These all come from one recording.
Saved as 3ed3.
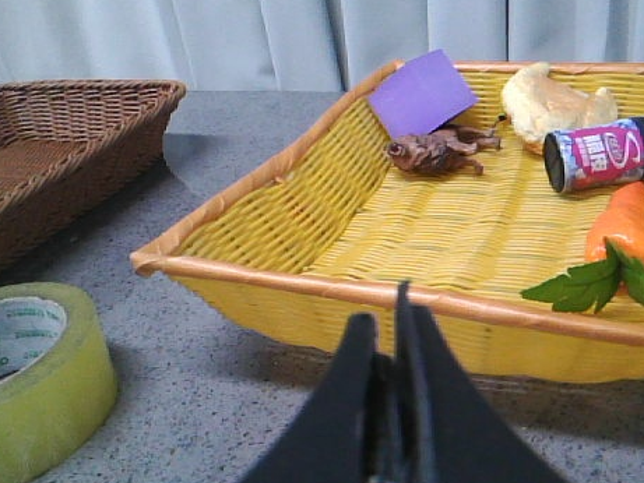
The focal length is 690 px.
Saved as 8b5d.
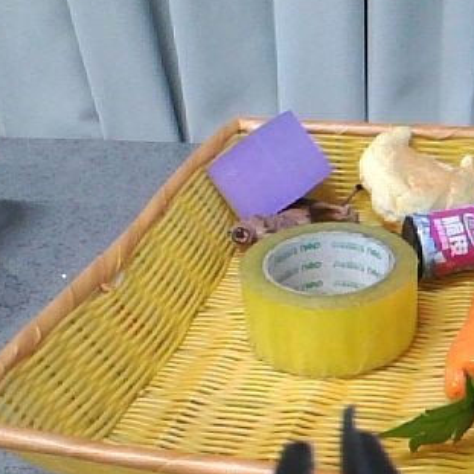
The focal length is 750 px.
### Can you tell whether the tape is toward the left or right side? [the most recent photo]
Right.

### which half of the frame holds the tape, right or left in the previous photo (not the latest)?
Left.

